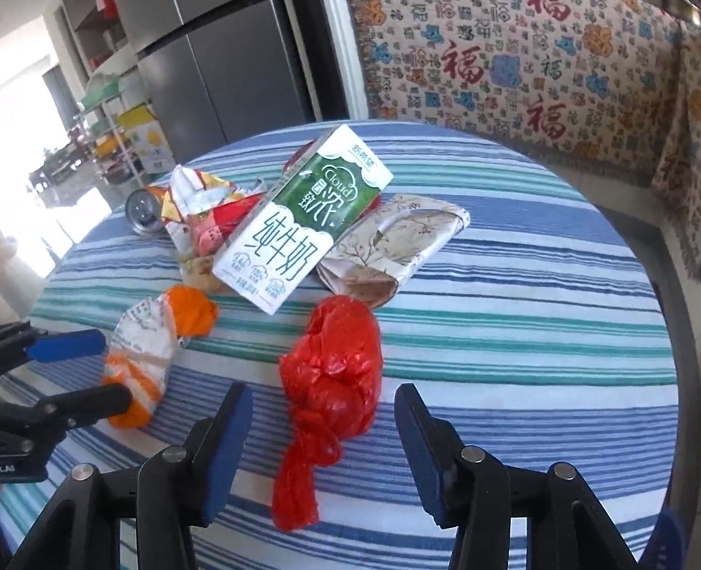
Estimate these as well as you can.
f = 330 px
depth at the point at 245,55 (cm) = 87.1
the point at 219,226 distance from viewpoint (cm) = 19.8
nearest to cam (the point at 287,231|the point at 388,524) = point at 388,524
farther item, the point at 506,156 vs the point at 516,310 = point at 506,156
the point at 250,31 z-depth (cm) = 78.9
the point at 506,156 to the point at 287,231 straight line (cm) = 28.1
